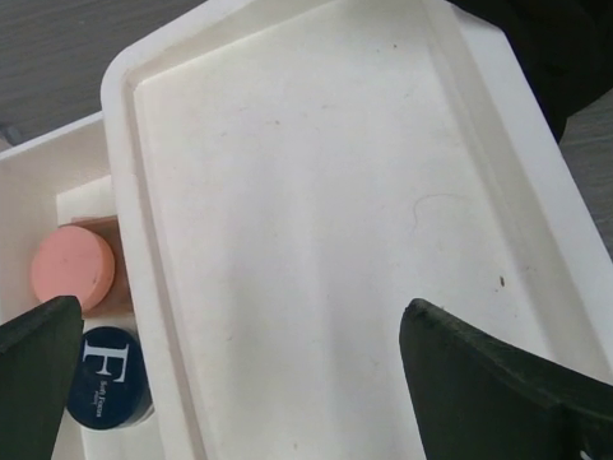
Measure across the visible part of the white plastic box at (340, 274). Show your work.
Actual size: about 24.0 cm
Endpoints: (211, 1), (420, 442)
Size in pixels = sqrt((420 - 211)^2 + (442 - 1)^2) = 488 px
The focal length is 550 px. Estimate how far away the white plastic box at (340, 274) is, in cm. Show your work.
Depth = focal length * actual size / size in pixels = 550 * 24.0 / 488 = 27.0 cm
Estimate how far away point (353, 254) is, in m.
0.256
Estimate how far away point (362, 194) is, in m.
0.262
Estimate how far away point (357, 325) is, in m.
0.248
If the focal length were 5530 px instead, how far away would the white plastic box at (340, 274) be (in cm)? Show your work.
Depth = focal length * actual size / size in pixels = 5530 * 24.0 / 488 = 272.0 cm
